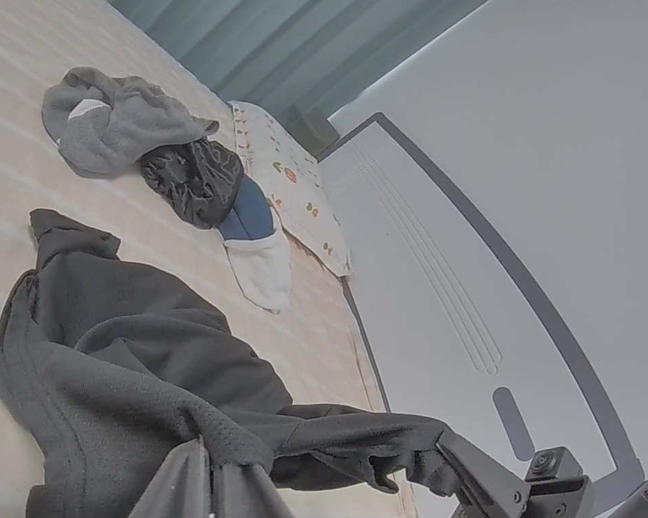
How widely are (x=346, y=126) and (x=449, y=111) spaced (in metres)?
0.50

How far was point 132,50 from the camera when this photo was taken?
30.72 inches

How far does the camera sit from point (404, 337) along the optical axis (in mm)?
899

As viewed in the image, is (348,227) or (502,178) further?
(348,227)

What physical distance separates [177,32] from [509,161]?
136.3cm

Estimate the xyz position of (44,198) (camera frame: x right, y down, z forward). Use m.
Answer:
(-0.292, -0.070, 0.295)

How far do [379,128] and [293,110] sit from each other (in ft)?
1.77

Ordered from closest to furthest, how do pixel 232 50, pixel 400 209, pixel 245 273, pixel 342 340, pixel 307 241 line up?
1. pixel 245 273
2. pixel 342 340
3. pixel 307 241
4. pixel 400 209
5. pixel 232 50

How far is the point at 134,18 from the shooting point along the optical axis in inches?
46.46

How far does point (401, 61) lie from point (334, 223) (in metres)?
1.13

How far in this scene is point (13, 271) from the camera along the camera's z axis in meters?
0.23

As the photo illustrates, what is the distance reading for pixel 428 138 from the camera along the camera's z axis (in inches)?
50.15

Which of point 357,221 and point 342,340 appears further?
point 357,221

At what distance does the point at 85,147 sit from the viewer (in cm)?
35.5

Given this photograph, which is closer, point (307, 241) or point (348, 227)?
point (307, 241)

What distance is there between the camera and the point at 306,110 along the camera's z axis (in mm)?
1735

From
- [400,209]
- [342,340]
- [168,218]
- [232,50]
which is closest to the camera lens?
[168,218]

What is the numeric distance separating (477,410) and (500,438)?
0.08 meters

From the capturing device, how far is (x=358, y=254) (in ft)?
3.69

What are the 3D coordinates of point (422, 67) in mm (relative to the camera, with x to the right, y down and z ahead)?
(487, -856, 1548)

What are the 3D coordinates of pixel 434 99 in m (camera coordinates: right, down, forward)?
(0.461, -0.616, 1.373)

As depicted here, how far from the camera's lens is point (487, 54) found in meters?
1.34

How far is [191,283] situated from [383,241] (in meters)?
0.74
